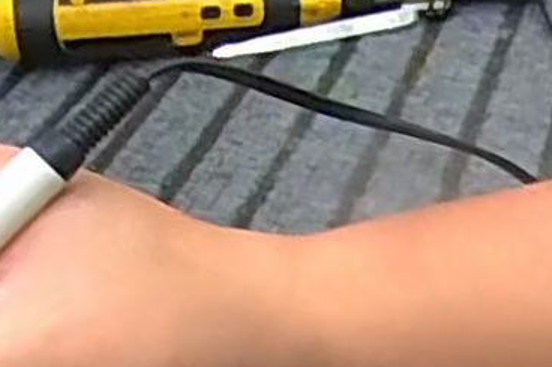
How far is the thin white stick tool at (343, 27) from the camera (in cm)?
49.9
